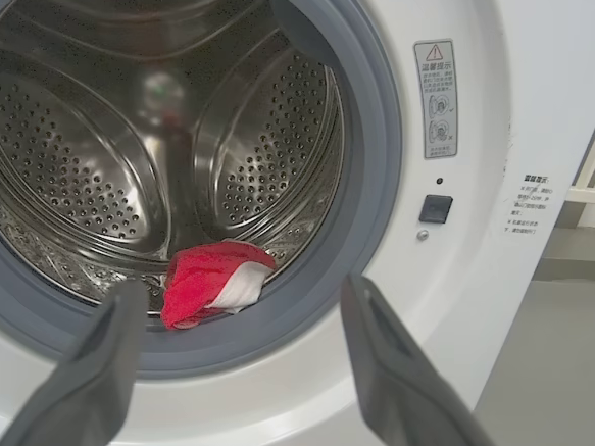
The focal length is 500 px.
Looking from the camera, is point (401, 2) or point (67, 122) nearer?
point (401, 2)

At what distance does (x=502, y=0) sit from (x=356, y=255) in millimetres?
191

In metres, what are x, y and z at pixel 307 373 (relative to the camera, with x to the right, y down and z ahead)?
(0.009, 0.125, 0.416)

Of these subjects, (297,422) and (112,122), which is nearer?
(297,422)

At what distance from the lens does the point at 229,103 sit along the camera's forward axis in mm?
611

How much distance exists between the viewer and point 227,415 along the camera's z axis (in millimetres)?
413

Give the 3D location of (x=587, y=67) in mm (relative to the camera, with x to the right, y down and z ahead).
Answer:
(189, -102, 338)

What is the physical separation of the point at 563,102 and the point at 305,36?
0.583ft

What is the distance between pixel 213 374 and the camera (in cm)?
39.7

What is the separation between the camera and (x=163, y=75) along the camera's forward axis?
0.59m

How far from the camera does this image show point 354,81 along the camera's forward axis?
316 millimetres

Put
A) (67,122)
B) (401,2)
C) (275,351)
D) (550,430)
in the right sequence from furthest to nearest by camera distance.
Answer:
1. (550,430)
2. (67,122)
3. (275,351)
4. (401,2)

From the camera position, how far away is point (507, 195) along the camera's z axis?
0.37 meters

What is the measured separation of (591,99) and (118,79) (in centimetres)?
48.7

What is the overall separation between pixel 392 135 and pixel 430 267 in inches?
4.64

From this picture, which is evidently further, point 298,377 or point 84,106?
point 84,106

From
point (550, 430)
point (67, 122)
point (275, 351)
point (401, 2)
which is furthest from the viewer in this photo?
point (550, 430)

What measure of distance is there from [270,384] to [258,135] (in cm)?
32.1

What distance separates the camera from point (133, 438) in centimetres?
39.6

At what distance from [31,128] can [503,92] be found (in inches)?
20.29

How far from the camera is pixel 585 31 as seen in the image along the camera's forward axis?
0.33 m

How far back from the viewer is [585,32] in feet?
1.07

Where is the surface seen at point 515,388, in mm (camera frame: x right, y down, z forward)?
(397, 303, 946)
